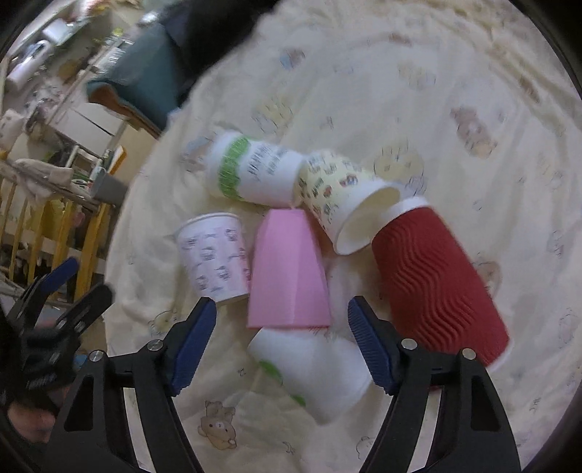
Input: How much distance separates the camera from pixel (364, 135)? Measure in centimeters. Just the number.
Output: 21.1
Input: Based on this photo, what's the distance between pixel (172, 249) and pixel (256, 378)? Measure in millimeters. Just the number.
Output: 170
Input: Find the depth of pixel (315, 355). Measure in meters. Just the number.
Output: 0.129
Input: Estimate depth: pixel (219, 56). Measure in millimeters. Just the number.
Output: 359
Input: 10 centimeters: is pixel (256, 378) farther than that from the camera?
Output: Yep.
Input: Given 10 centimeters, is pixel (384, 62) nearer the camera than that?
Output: Nope.
